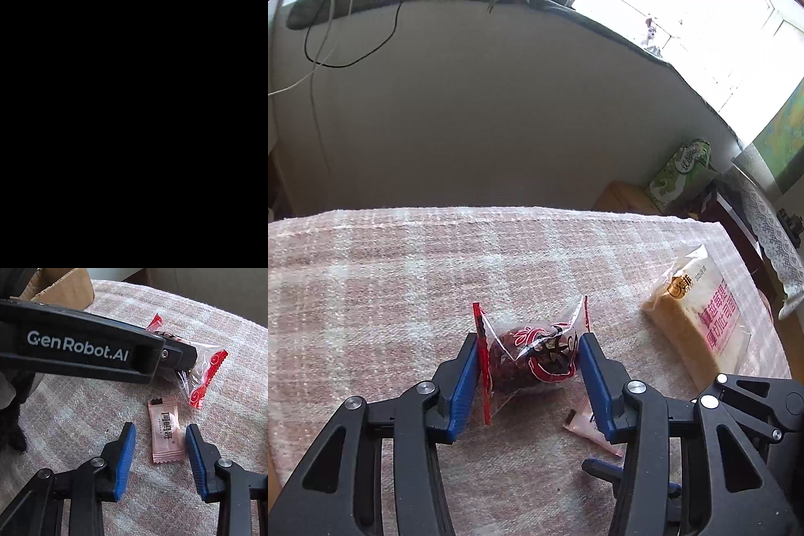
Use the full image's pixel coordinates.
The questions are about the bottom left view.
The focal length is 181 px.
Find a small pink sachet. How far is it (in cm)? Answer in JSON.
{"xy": [166, 432], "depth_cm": 12.4}
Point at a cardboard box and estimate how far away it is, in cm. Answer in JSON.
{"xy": [64, 283], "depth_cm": 17.1}
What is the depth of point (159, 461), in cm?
11.5
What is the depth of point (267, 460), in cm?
10.6
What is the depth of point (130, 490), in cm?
10.6
